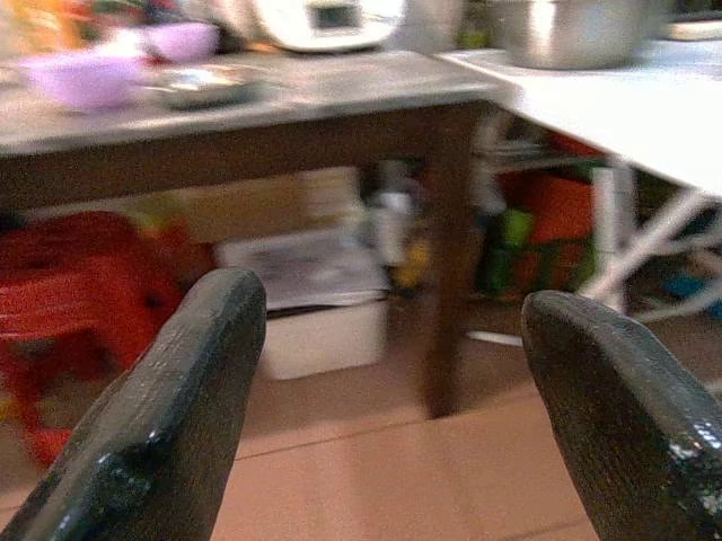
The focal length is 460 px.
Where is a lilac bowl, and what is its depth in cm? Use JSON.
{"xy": [178, 42], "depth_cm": 93.9}
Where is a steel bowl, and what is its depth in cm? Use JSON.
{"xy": [547, 34], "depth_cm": 65.7}
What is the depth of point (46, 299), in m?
0.823
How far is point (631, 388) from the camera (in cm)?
6.6
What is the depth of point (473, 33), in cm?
111.0
